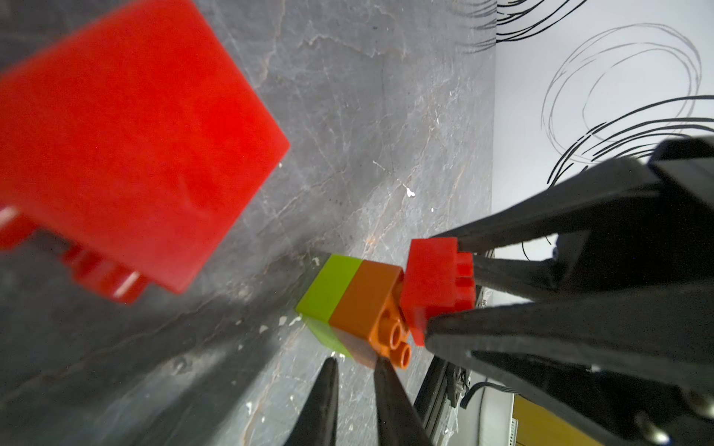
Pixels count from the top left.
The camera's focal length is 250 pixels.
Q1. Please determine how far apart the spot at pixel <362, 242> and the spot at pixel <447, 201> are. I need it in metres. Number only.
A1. 0.169

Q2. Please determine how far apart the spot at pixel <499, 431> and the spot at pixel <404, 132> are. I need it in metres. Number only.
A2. 0.657

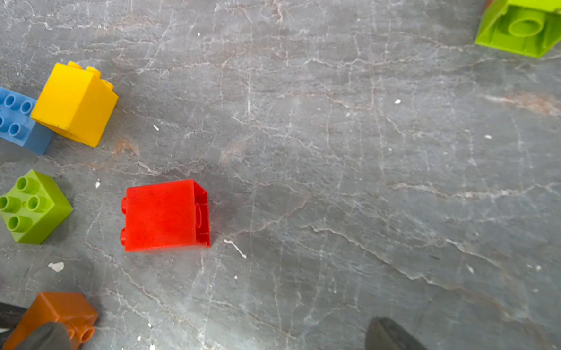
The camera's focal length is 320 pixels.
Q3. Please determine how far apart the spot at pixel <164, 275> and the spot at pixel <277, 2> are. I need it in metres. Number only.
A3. 0.186

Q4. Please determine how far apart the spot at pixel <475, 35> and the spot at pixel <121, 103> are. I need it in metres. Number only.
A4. 0.228

